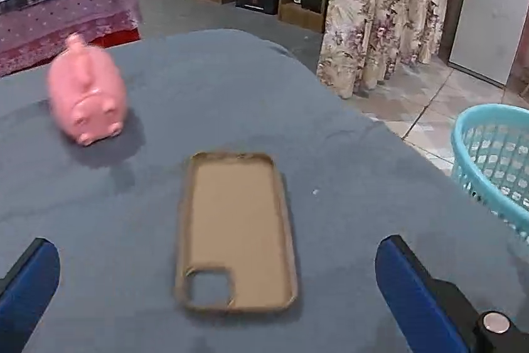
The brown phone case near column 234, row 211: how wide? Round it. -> In reality, the brown phone case near column 234, row 211 is 8cm wide.
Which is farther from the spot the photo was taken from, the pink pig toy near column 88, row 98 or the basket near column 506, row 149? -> Seen from the camera, of the pink pig toy near column 88, row 98 and the basket near column 506, row 149 the further one is the basket.
